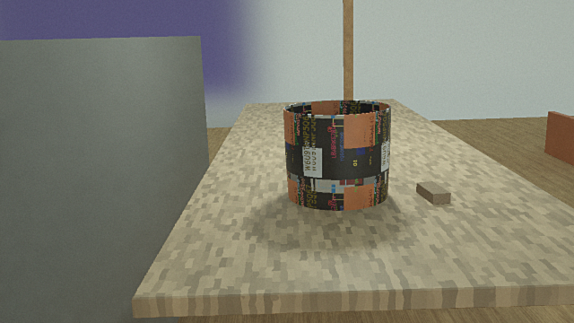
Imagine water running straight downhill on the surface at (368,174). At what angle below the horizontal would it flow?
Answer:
88 deg
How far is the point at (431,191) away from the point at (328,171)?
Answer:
211 mm
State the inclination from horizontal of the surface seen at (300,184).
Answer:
88 deg
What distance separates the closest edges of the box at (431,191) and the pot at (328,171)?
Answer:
58 mm
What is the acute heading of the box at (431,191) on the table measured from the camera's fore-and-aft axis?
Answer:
8 deg
